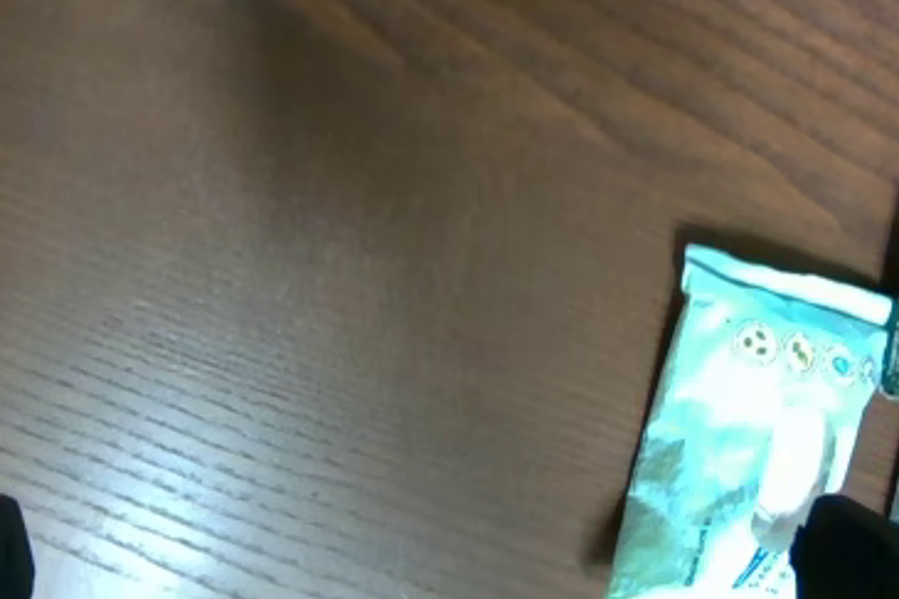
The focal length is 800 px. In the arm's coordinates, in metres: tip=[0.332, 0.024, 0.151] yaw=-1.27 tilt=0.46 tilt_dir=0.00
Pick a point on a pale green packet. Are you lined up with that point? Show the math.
Pale green packet: at (779, 343)
Going straight down, the gripper lands at: (327, 356)
Offset right in the picture ~ 0.136 m
Offset up in the picture ~ 0.007 m
Picture right, in the arm's axes = (cos(yaw), sin(yaw)) = (cos(-1.27), sin(-1.27)) = (0.296, -0.955)
Picture up, in the arm's axes = (-sin(yaw), cos(yaw)) = (0.955, 0.296)
Move = offset right * picture right + offset up * picture up = 0.136 * (0.296, -0.955) + 0.007 * (0.955, 0.296) = (0.047, -0.128) m
Target = tip + move = (0.332, 0.024) + (0.047, -0.128) = (0.379, -0.104) m
Length of the move = sqrt(0.047**2 + (-0.128)**2) = 0.136 m
Lined up (within 0.02 m)? 0.136 >= 0.02, so no
